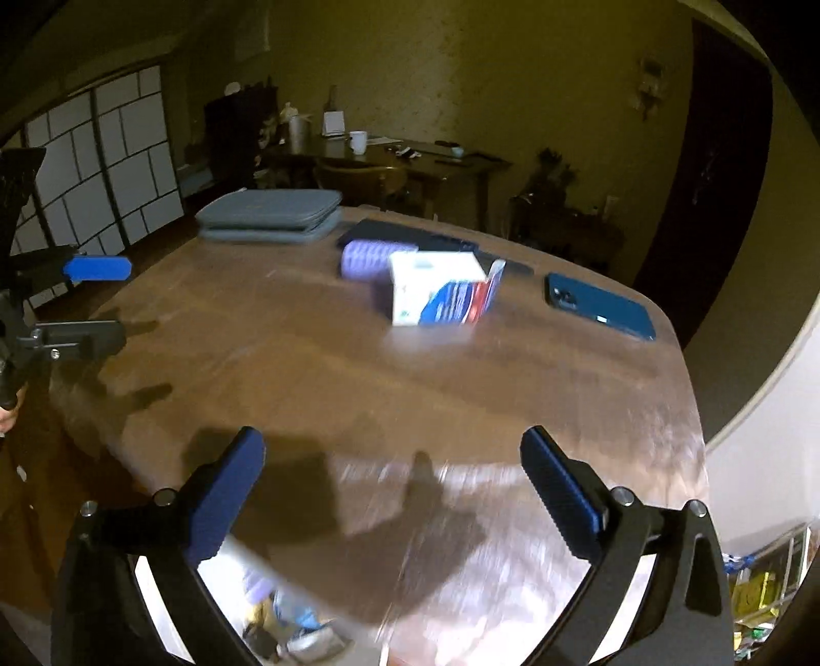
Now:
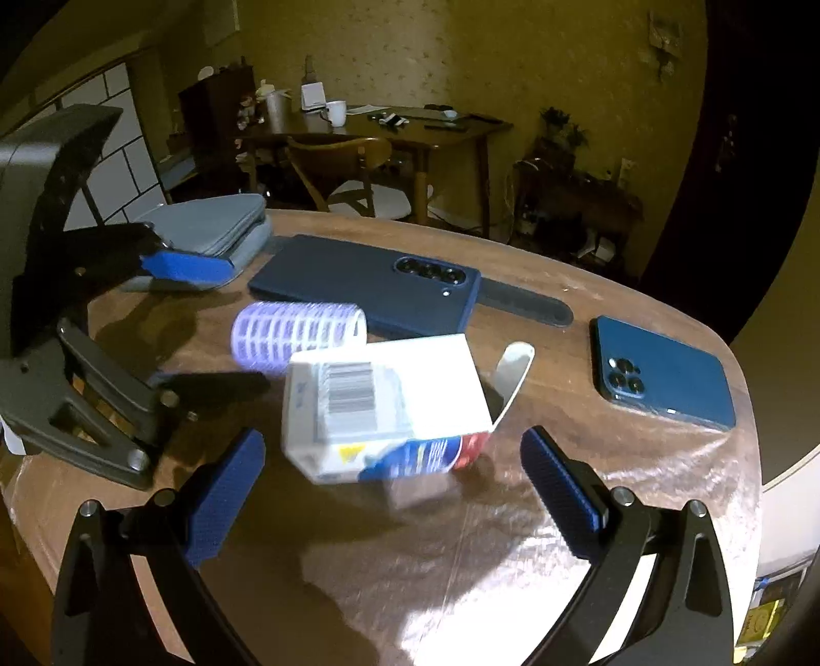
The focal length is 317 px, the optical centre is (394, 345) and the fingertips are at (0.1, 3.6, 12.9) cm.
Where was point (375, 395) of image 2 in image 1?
[433, 266]
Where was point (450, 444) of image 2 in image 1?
[468, 290]
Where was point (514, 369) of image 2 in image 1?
[496, 270]
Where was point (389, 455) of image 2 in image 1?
[440, 291]
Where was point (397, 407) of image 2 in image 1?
[444, 269]
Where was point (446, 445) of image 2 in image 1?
[466, 290]
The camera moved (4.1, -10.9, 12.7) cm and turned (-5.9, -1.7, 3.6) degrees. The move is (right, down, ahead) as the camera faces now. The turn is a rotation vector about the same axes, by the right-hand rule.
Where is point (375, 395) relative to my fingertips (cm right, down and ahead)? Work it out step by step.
Same point in image 1: (433, 266)
Lens distortion: small
Without the rotation = (433, 266) rotated by (5.9, 1.7, -3.6) degrees = (438, 227)
Disparity in y = 227 − 395 = -168 px
Pixels from centre = 227 − 345 = -118 px
Depth = (focal length × move down − pixels from centre × move ahead) / disparity = (317 × (-10.9) − (-118) × 12.7) / (-168) = (-3455.3 − (-1498.6)) / (-168) = -1956.7 / (-168) = 11.6 cm
Right of the camera = (x − centre x) × depth / focal length = (375 − 394) × 11.6 / 317 = -0.7 cm
Down from the camera = (y − centre y) × depth / focal length = (395 − 345) × 11.6 / 317 = 1.8 cm
Offset = (right, down, depth) − fingertips = (-0.7, 1.8, 11.6) − (0.1, 3.6, 12.9) = (-0.8, -1.8, -1.3) cm
Would closing now pinch that exact spot? no
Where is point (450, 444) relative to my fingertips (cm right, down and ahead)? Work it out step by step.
Same point in image 1: (468, 290)
Lens distortion: small
Without the rotation = (468, 290) rotated by (5.9, 1.7, -3.6) degrees = (475, 250)
Disparity in y = 250 − 444 = -194 px
Pixels from centre = 250 − 345 = -95 px
Depth = (focal length × move down − pixels from centre × move ahead) / disparity = (317 × (-10.9) − (-95) × 12.7) / (-194) = (-3455.3 − (-1206.5)) / (-194) = -2248.8 / (-194) = 11.6 cm
Right of the camera ≈ 2.1 cm
Down from the camera ≈ 3.8 cm
Offset = (right, down, depth) − fingertips = (2.1, 3.8, 11.6) − (0.1, 3.6, 12.9) = (2.0, 0.2, -1.3) cm
Would closing now pinch that exact spot? maybe
